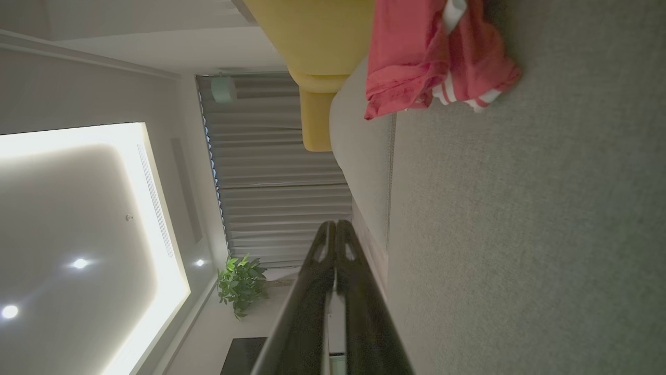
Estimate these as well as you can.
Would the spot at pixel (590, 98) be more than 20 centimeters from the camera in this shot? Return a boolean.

False

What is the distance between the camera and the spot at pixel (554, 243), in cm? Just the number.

12.6

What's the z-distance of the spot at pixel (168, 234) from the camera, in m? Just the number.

3.213

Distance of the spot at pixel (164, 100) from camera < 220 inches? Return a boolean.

True

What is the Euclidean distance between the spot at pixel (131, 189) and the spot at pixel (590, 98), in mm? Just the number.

3421

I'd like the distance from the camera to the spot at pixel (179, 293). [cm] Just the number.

349.4

